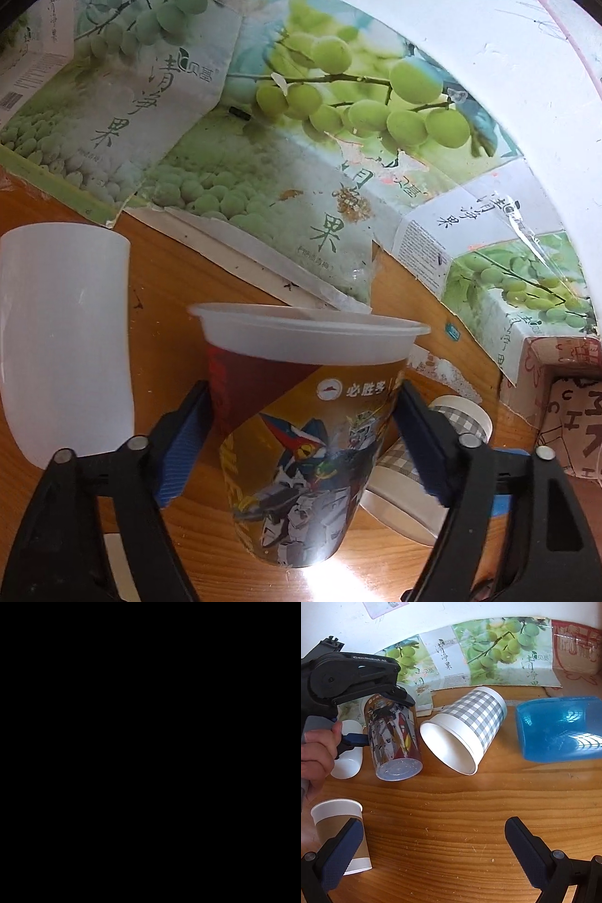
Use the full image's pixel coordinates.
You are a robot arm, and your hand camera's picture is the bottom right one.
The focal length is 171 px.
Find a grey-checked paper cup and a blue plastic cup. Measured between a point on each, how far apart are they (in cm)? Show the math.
Grey-checked paper cup: at (465, 734), depth ~ 14.0 cm
Blue plastic cup: at (565, 729), depth ~ 11.9 cm
Difference in the image plane ~ 9.4 cm
Depth difference = 14.0 - 11.9 = 2.1 cm
Distance = sqrt(difference in the image plane**2 + depth difference**2) = sqrt(9.4**2 + 2.1**2) = 9.6 cm
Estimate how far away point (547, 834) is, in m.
0.13
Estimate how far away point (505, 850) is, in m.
0.14
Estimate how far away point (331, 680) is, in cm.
11.0
